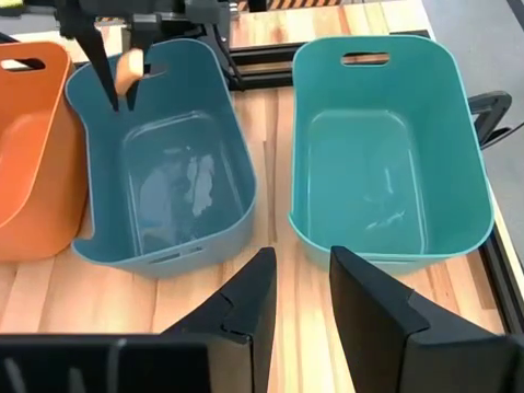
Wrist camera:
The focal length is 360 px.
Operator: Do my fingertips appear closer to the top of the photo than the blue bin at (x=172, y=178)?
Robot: No.
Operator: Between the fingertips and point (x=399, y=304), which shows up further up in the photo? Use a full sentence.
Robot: In the photo, the fingertips appear further up.
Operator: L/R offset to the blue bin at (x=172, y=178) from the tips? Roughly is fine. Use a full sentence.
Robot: To line the gripper up with the blue bin at (x=172, y=178), it needs to move 150 millimetres to the left.
